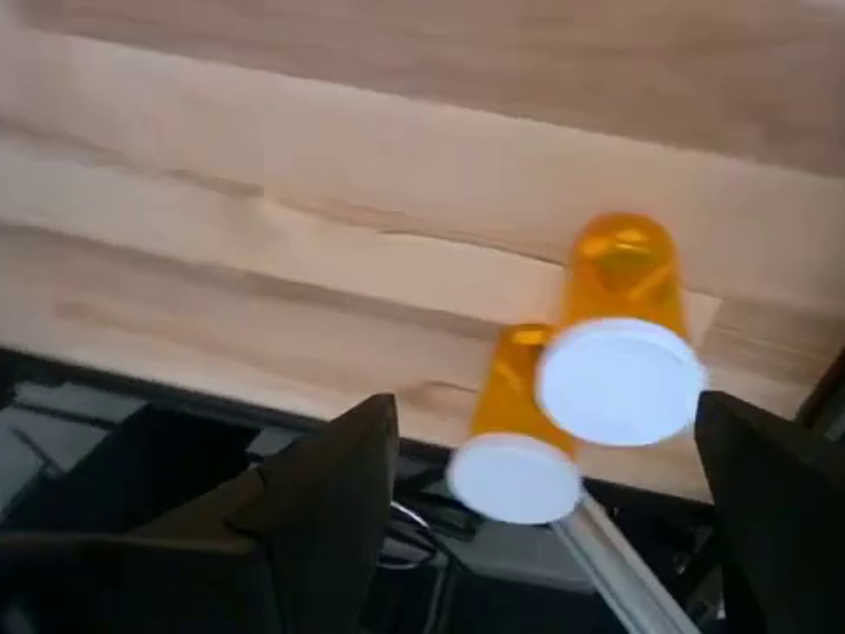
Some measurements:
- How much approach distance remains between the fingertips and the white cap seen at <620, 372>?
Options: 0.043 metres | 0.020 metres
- 0.043 metres
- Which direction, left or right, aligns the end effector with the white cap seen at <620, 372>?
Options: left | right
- right
